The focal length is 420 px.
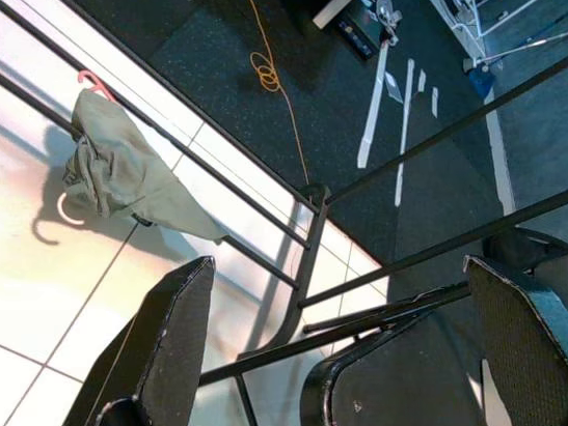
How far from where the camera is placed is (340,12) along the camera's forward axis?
1700mm

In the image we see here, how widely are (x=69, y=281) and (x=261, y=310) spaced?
0.422m

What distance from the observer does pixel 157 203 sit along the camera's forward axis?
739 millimetres

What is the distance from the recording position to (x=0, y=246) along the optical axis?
26.91 inches

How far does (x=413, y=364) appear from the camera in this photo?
1.992 ft

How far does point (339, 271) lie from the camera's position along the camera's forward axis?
4.054ft

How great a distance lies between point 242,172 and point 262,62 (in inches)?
16.77

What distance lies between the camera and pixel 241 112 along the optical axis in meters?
1.171

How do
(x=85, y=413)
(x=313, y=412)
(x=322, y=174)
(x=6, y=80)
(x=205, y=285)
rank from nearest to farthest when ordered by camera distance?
(x=85, y=413) < (x=205, y=285) < (x=313, y=412) < (x=6, y=80) < (x=322, y=174)

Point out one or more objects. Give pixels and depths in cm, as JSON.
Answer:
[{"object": "black folding chair", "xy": [406, 394], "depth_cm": 57.0}]

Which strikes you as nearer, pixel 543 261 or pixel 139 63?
pixel 543 261

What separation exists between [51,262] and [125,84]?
435mm

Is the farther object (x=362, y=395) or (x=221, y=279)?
(x=221, y=279)

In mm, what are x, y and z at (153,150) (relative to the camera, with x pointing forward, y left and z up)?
(755, 229, 109)

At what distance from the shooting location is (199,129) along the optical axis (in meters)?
1.054

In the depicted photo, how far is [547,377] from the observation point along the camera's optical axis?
0.073 m

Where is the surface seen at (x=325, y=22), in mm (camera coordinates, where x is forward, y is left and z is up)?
(1629, -161, 739)

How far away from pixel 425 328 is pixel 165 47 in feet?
2.928
